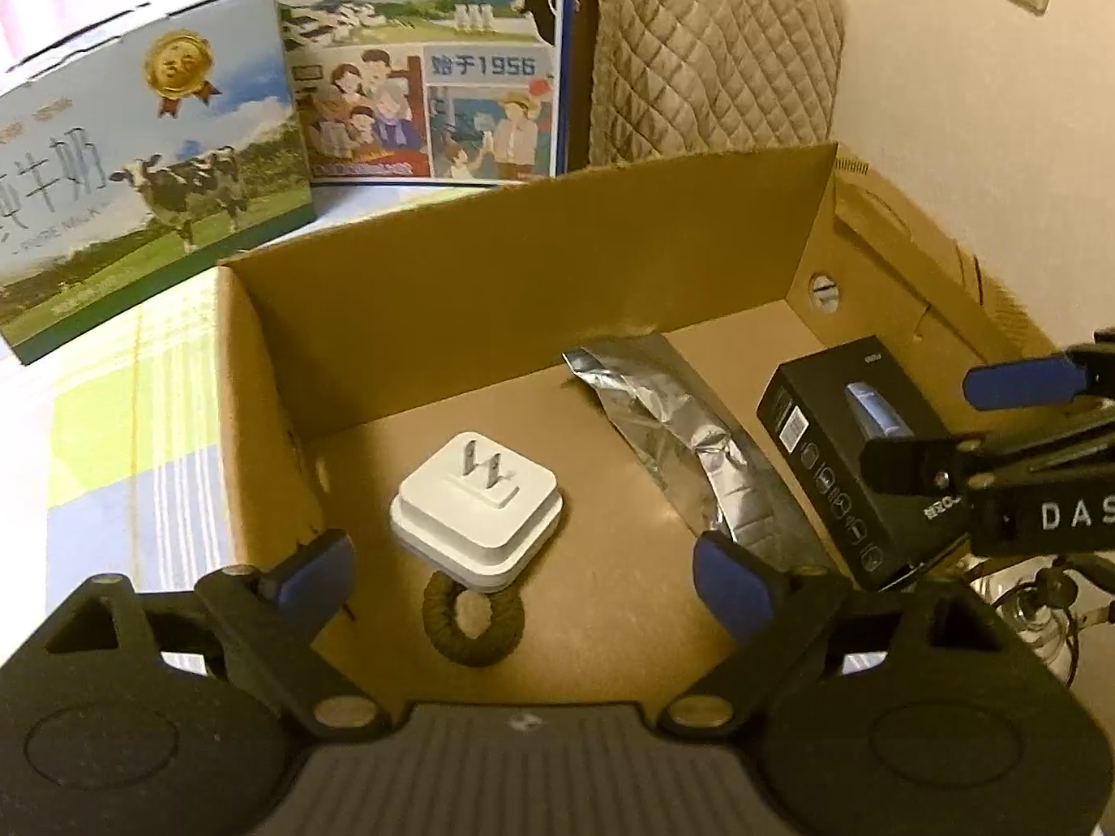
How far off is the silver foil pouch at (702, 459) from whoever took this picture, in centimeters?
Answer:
Maybe 24.6 centimeters.
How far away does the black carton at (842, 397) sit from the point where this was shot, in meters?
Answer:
Roughly 0.283 meters.
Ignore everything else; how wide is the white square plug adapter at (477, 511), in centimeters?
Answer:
Approximately 6.3 centimeters.
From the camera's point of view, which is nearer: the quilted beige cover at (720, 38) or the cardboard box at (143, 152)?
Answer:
The cardboard box, by the look of it.
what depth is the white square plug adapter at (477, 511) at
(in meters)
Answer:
I'd say 0.250 meters.
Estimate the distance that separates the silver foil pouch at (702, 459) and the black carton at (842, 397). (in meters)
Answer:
About 0.100 meters, straight-line.
